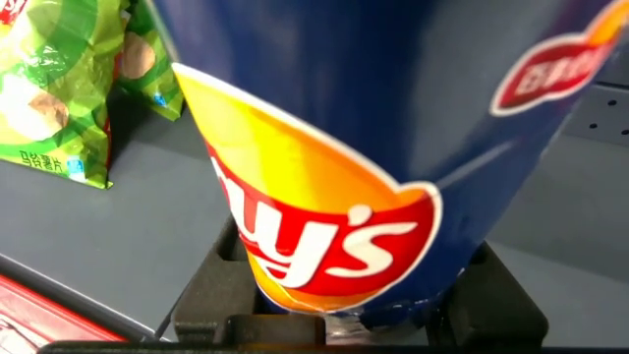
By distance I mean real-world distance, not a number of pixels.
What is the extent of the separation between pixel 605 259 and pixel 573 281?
34 millimetres

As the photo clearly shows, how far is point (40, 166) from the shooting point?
0.857 ft

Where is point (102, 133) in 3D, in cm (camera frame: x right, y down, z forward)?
(-18.9, -3.9, 28.0)

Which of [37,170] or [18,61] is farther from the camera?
[37,170]

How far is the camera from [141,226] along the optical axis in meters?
0.253

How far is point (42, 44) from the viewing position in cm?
23.3

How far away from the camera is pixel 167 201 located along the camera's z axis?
0.886 ft

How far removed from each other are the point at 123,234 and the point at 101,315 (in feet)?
0.202

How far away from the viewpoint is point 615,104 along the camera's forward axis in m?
0.272

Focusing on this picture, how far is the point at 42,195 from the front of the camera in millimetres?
272

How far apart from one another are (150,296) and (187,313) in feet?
0.571

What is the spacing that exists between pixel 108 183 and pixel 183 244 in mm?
103

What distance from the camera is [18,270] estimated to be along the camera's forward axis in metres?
0.227

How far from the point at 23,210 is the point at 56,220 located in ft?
0.113

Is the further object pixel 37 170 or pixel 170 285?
pixel 37 170

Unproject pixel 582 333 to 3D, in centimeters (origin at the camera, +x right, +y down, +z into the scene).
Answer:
(15.7, 9.3, 18.6)

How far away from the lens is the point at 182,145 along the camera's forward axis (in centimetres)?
31.6

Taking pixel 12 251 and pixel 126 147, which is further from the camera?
pixel 126 147

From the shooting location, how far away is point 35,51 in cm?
23.2

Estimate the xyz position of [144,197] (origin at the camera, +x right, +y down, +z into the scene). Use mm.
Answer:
(-147, 17, 272)

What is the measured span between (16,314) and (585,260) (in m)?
0.402
